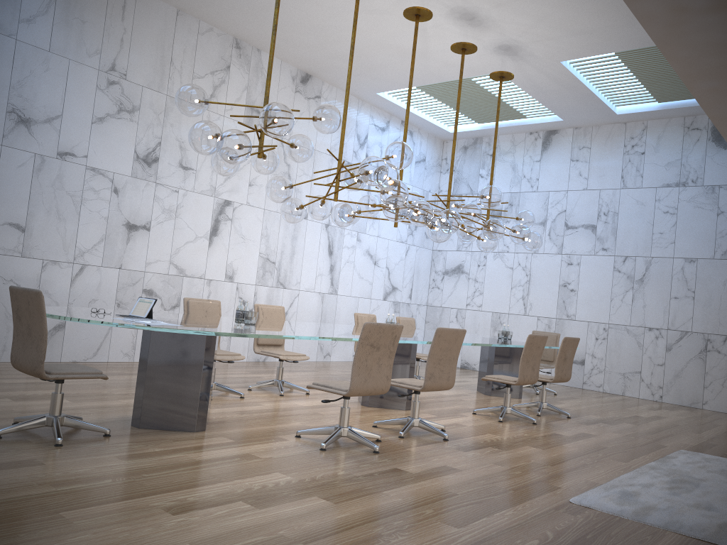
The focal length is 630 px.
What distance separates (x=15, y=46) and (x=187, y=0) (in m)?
2.35

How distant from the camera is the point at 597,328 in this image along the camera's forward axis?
11.6 meters

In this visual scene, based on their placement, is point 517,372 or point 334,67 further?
point 334,67

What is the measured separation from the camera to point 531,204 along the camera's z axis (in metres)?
12.7

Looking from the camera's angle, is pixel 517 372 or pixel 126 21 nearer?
pixel 126 21

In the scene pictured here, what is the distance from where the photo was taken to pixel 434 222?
6752mm

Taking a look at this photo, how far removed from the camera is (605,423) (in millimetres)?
7655

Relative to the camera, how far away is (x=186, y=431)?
4856 millimetres

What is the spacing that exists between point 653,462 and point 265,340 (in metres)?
4.31

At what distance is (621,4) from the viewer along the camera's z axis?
7499mm

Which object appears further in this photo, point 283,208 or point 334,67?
point 334,67

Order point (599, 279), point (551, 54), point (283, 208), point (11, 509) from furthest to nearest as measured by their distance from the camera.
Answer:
point (599, 279)
point (551, 54)
point (283, 208)
point (11, 509)

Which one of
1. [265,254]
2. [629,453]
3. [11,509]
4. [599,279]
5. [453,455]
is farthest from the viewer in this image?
[599,279]

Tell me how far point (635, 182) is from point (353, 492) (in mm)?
9655

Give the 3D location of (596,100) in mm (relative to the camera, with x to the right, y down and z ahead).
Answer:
(3959, -2931, 10719)

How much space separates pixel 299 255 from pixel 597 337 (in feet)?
18.6

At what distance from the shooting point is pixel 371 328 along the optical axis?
188 inches

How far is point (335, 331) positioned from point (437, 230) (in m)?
1.63

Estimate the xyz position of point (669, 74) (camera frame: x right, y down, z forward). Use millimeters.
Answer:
(4651, -3020, 9581)

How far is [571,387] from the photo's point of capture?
38.3 ft

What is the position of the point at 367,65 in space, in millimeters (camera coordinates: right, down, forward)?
(64, -3372, 10257)

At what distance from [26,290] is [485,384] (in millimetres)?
6626

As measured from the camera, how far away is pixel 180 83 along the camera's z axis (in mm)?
8996
